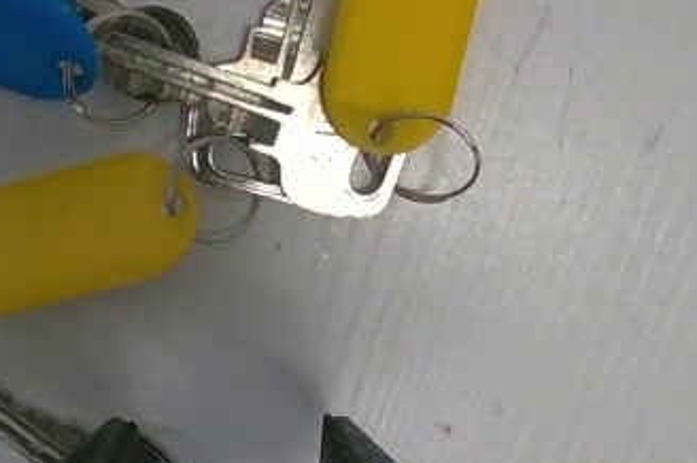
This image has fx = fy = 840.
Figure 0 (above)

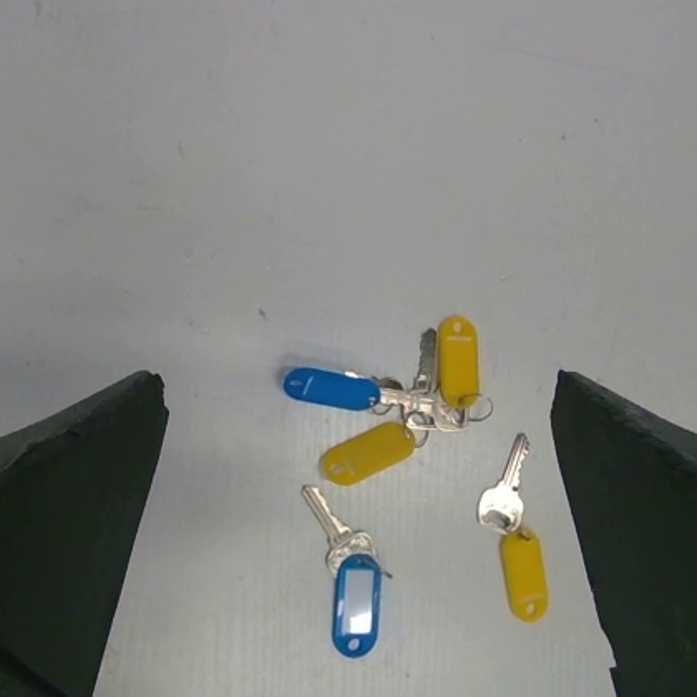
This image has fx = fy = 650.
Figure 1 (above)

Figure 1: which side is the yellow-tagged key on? right
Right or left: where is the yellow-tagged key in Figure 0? left
